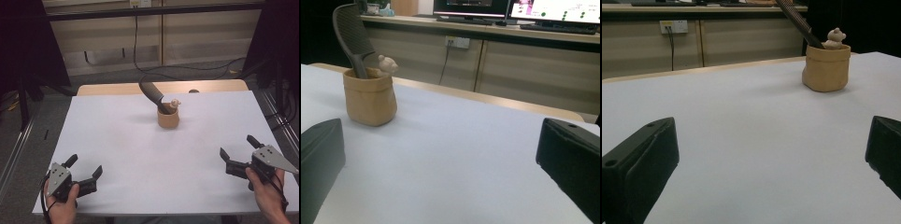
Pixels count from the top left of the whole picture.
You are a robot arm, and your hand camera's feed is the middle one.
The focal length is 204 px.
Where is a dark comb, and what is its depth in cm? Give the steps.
Location: (351, 36)
Endpoints: (341, 45), (367, 36)
Apparent size = √((367 − 341)² + (45 − 36)²) = 28 px
Real size ≈ 5.0 cm
Distance from the camera = focal length × real size ÷ apparent size = 204 × 5.0 ÷ 28 = 36.4 cm
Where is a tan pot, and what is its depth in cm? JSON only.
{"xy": [369, 97], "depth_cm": 30.4}
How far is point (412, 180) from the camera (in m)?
0.231
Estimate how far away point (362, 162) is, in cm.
25.5
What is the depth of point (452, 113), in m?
0.378
